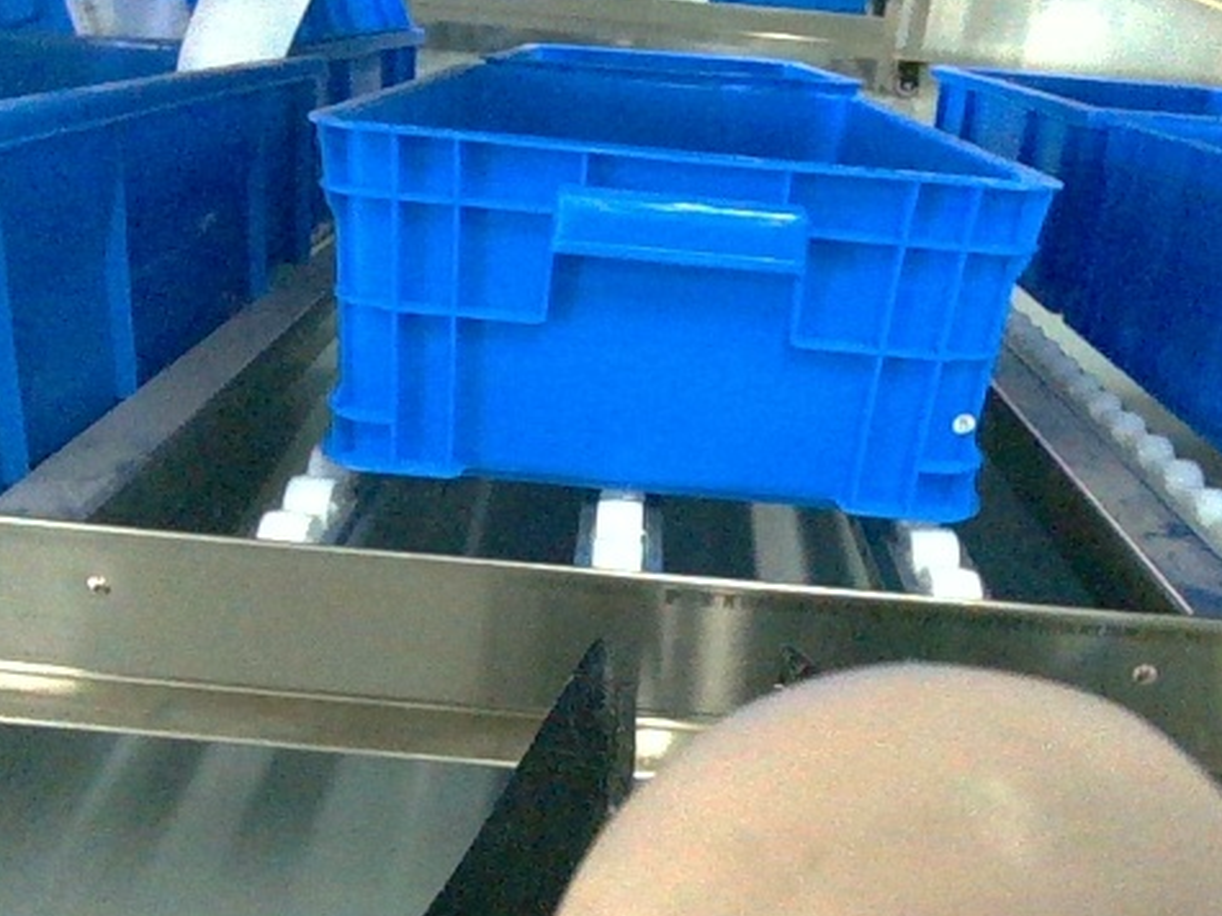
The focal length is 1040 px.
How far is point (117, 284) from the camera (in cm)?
51.5
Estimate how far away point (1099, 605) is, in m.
0.484
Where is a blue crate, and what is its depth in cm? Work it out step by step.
Pixel: (827, 248)
Edge pixels: (337, 245), (1006, 305)
Size in pixels = sqrt((1006 - 337)^2 + (305 - 245)^2) = 672 px
Real size ≈ 29.1 cm
Distance from the camera = focal length * real size / size in pixels = 1040 * 29.1 / 672 = 45.0 cm
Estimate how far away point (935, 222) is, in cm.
43.2
